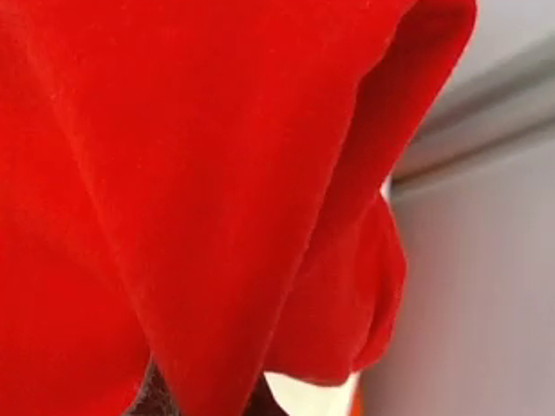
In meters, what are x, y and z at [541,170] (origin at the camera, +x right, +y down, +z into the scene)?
(0.112, -0.015, 0.314)

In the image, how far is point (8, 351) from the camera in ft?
0.669

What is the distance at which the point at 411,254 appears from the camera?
384 mm

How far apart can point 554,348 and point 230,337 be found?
0.211m

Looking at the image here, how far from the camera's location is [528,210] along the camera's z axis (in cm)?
31.4

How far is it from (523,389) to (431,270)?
8.9cm

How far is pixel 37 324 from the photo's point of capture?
202 millimetres

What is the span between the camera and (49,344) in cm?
19.9

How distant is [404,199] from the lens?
40.3 centimetres

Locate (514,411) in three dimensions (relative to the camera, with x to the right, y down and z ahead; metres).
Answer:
(0.095, 0.082, 0.287)

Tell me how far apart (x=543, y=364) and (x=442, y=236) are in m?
0.097

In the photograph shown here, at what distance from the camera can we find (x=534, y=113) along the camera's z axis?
311mm

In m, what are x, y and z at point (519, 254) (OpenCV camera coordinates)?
(0.104, 0.020, 0.312)

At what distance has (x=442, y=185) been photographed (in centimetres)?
37.5

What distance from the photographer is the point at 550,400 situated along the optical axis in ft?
0.894
